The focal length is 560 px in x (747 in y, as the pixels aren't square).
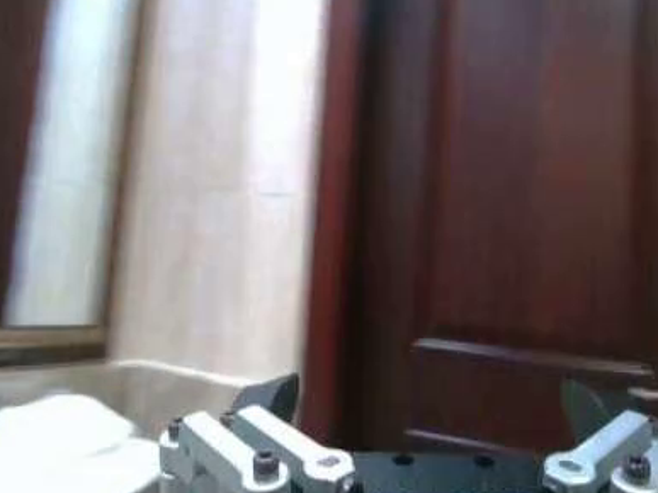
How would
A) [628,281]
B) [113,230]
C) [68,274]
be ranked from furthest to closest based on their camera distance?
[68,274]
[113,230]
[628,281]

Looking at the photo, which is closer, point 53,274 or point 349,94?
point 349,94

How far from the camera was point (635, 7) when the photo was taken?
952 mm

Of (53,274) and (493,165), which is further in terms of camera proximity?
(53,274)

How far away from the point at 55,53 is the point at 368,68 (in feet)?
2.52

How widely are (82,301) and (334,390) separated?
58.2 cm

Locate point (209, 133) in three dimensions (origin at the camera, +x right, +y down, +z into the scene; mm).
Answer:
(-248, -180, 1194)

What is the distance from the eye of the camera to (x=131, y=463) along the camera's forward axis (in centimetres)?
86.8

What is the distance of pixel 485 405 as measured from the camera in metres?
1.01

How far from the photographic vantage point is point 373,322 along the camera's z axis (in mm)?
1112

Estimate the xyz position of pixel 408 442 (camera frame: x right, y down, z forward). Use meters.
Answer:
(0.151, 0.278, 1.048)

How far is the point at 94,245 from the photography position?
1259mm

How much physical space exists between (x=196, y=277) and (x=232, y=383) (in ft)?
0.62

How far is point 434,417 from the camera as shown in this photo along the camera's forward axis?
3.432 ft

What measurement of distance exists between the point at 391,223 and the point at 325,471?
997 mm

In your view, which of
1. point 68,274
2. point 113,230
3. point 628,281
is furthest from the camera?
point 68,274

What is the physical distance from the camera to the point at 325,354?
3.376 ft

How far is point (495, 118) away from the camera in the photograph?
1.05 meters

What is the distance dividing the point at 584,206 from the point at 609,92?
0.17m

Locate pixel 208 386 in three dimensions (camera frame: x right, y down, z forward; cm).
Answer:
(-22.9, 20.0, 111.1)

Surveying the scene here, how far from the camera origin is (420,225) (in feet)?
3.58

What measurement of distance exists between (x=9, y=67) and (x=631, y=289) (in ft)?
5.05

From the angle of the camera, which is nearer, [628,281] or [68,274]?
[628,281]
